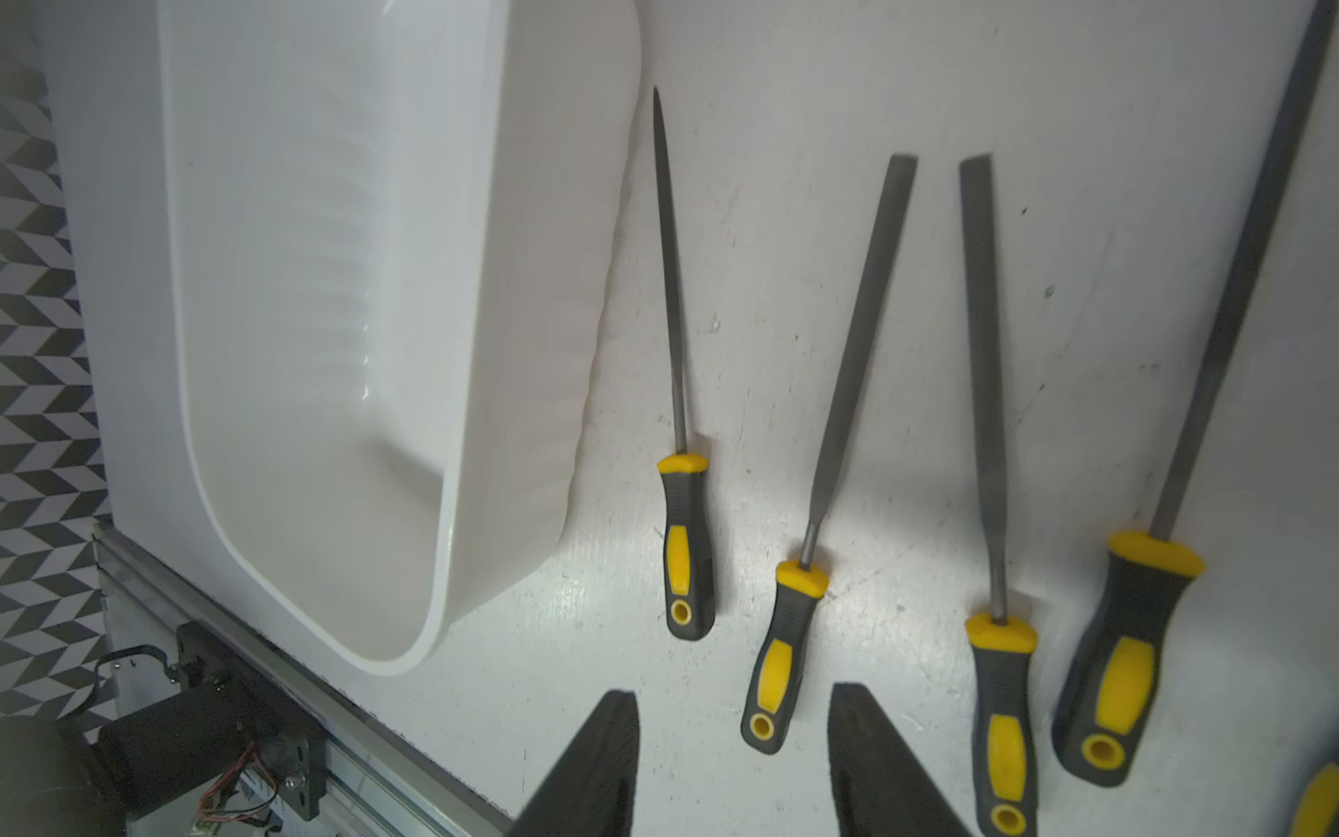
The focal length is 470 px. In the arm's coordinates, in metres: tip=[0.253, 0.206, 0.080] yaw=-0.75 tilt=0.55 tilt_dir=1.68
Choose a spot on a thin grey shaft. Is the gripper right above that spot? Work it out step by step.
Thin grey shaft: at (886, 236)
Where the gripper would land: (769, 575)
Offset right in the image ~ 0.030 m
Offset up in the image ~ 0.097 m
Image right, in the arm's axes = (cos(yaw), sin(yaw)) = (cos(-0.75), sin(-0.75)) = (0.732, -0.682)
Image up, in the arm's axes = (-sin(yaw), cos(yaw)) = (0.682, 0.732)
Move = offset right * image right + offset up * image up = 0.030 * (0.732, -0.682) + 0.097 * (0.682, 0.732) = (0.088, 0.051) m
New position = tip + move = (0.253, 0.206) + (0.088, 0.051) = (0.341, 0.257) m
Length of the move = sqrt(0.088**2 + 0.051**2) = 0.102 m
Lined up (within 0.02 m)? 0.102 >= 0.02, so no
